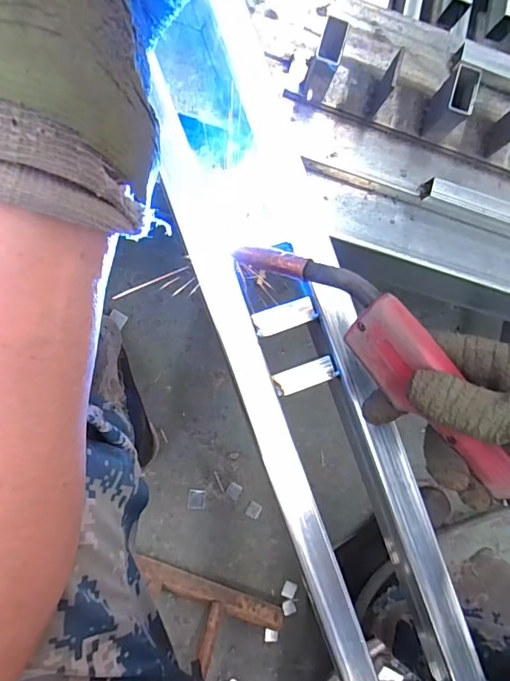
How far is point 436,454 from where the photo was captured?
0.951ft

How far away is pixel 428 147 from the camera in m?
0.42

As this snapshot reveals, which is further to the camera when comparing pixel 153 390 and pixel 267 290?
pixel 153 390

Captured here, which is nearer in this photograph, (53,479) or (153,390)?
(53,479)

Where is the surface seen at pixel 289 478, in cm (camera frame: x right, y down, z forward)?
(2.7, 10.9, 35.7)

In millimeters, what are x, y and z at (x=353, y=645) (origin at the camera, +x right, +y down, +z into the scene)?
(80, 247, 363)

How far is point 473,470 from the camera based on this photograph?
0.28 meters

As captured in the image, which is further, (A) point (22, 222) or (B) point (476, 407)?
(B) point (476, 407)

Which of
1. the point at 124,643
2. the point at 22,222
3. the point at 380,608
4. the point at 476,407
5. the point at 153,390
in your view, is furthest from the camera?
the point at 153,390

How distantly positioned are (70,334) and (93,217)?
46 millimetres

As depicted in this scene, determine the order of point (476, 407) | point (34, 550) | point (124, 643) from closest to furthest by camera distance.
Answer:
point (34, 550)
point (476, 407)
point (124, 643)

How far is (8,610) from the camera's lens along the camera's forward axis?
17.4 cm

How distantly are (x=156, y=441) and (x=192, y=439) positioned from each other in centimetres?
5.5

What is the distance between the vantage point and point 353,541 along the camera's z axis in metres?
0.70

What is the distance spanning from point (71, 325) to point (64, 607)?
18.0cm

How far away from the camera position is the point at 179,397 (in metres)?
0.70

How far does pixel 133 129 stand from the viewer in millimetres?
147

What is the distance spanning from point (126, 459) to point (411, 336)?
0.20 metres

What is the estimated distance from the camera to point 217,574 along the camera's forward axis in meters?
0.71

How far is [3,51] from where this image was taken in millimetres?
114

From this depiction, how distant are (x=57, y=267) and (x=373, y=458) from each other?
29.9cm

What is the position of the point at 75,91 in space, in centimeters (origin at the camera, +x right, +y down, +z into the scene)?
(-5.0, -6.9, 12.4)

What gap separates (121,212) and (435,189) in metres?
0.34
